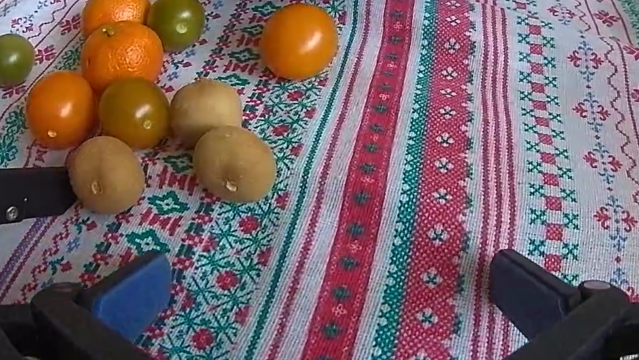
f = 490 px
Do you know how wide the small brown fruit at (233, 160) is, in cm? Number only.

3

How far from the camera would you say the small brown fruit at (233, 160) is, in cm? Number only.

16

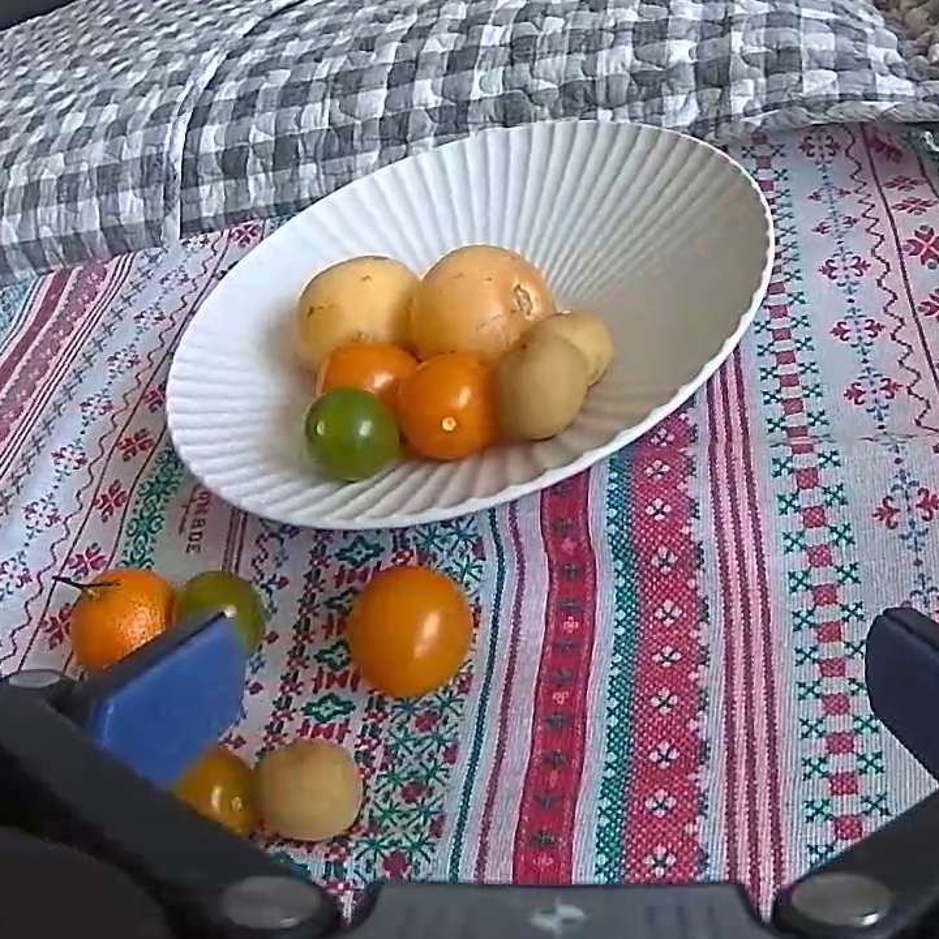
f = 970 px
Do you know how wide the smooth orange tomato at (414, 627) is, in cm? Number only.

3

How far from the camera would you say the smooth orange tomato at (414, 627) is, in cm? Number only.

24

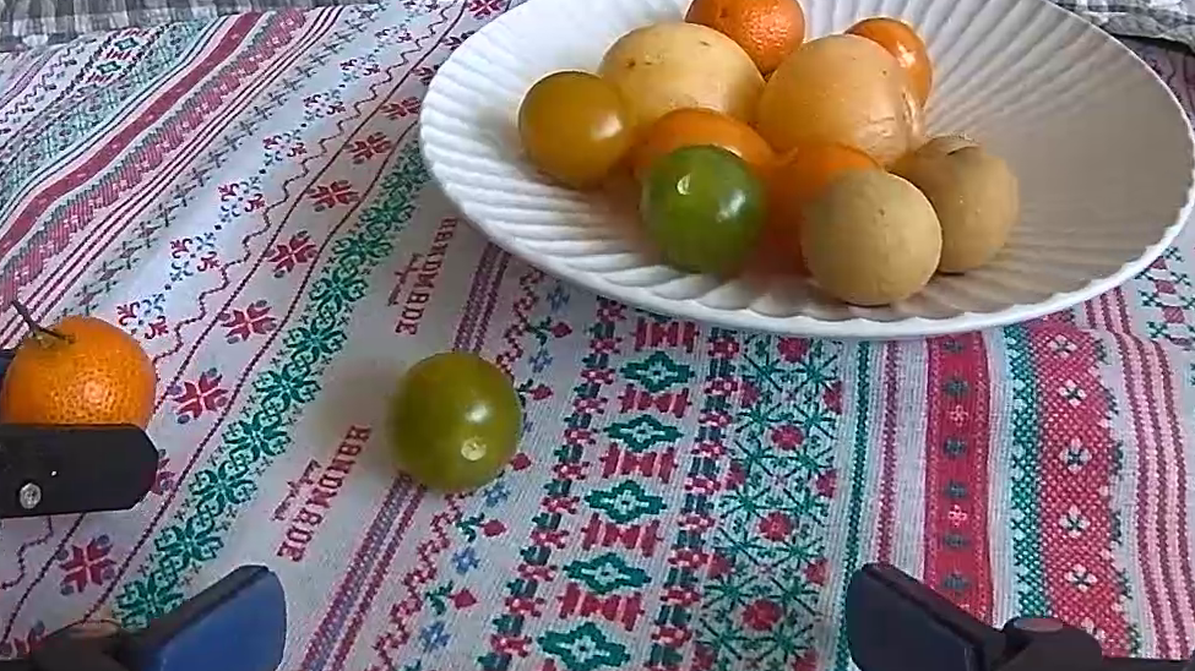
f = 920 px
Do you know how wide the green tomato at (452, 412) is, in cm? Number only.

3

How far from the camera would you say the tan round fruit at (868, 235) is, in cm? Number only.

16

